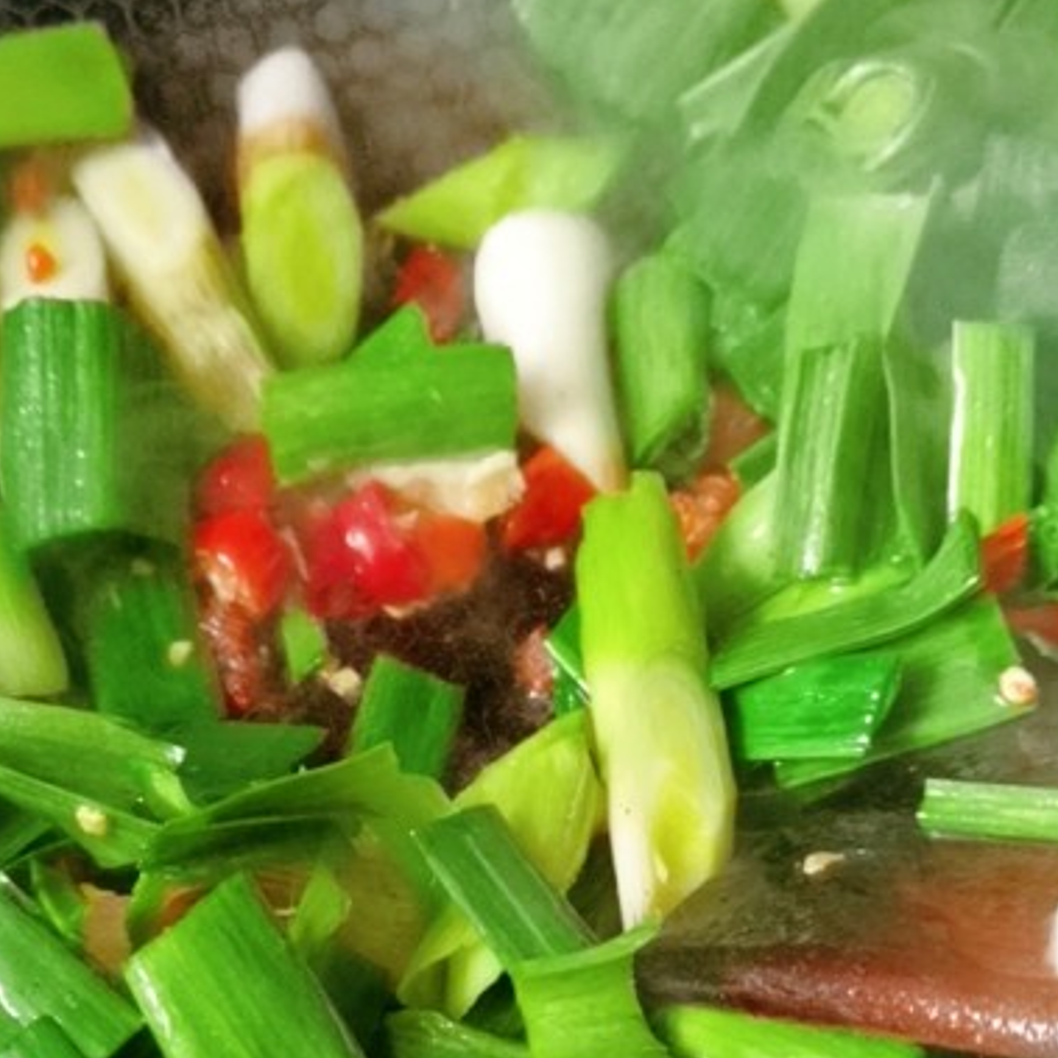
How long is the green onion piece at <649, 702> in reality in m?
0.043 m
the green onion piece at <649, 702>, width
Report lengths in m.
0.012 m
